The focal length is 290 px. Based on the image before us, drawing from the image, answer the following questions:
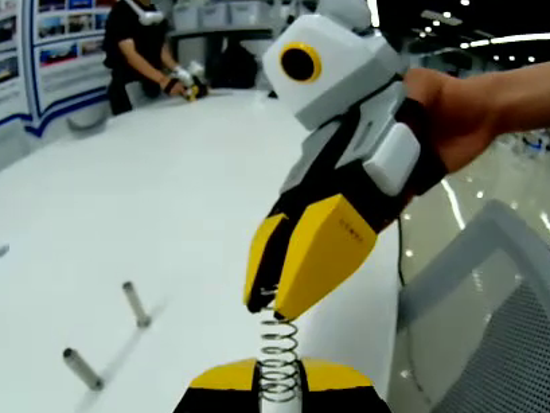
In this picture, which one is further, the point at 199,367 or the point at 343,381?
the point at 199,367

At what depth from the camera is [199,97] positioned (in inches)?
56.63

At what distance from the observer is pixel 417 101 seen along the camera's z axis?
140 mm

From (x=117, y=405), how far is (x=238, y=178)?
0.446 meters

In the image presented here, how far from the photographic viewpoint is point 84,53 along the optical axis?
172.0 cm

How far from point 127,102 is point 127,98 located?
0.022m

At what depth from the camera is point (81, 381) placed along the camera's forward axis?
0.184 m

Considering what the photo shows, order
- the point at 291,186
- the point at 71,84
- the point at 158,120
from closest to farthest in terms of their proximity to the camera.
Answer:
1. the point at 291,186
2. the point at 158,120
3. the point at 71,84

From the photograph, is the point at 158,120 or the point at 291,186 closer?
the point at 291,186

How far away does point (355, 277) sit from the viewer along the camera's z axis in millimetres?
329

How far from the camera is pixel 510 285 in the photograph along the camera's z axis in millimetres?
179

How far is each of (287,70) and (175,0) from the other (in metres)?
3.182

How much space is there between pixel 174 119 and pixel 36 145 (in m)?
1.543

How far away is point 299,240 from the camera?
0.345 ft

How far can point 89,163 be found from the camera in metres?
0.635

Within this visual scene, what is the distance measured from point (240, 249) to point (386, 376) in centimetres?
23.6

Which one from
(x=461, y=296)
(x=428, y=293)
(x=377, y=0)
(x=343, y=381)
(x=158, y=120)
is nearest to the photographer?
(x=343, y=381)

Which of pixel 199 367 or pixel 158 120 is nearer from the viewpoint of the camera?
pixel 199 367

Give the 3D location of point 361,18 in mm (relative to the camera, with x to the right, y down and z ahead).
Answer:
(52, -116, 142)

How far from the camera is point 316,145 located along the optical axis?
6.80 inches

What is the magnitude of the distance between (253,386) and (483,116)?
21.9 cm

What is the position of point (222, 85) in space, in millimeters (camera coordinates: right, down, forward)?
(-442, -1039, 2260)

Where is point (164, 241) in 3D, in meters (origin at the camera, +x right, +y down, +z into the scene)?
(-0.154, 0.047, 0.375)
